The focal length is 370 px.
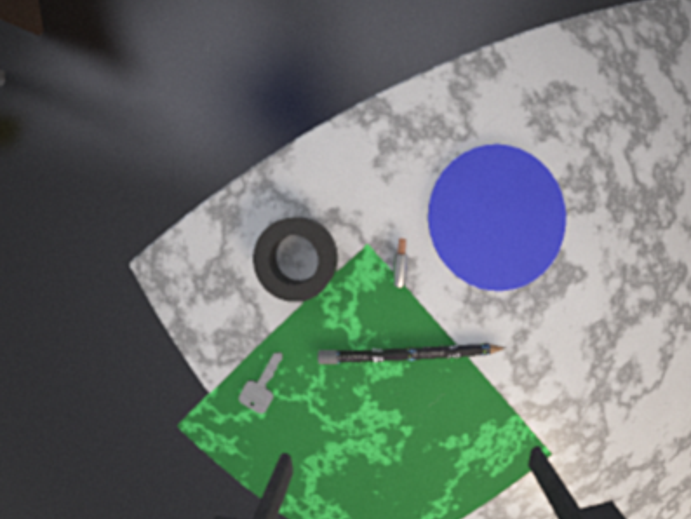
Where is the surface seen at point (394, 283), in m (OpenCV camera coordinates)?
(0.033, 0.016, 0.243)

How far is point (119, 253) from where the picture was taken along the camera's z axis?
106.0 cm

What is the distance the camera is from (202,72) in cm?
97.2

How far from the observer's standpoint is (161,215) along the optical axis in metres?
1.033

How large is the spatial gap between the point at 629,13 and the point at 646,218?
192mm

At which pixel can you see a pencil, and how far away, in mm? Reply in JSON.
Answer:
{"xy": [408, 354], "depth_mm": 246}

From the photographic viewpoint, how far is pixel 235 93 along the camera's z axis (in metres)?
0.973

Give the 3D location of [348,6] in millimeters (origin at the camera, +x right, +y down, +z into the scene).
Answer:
(-13, -753, 917)

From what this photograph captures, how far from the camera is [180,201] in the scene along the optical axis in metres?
1.023

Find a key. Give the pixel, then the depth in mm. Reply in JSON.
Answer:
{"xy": [260, 389], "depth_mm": 264}

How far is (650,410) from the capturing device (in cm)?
24.6

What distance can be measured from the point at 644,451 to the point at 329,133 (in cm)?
42.7

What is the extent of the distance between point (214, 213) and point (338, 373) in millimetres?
147

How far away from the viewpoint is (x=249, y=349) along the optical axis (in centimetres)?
26.4

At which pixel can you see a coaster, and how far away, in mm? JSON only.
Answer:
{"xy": [496, 216], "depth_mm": 235}

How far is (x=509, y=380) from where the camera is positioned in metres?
0.253

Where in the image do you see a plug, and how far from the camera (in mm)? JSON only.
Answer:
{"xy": [401, 263], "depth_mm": 238}

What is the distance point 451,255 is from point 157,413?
1.283m
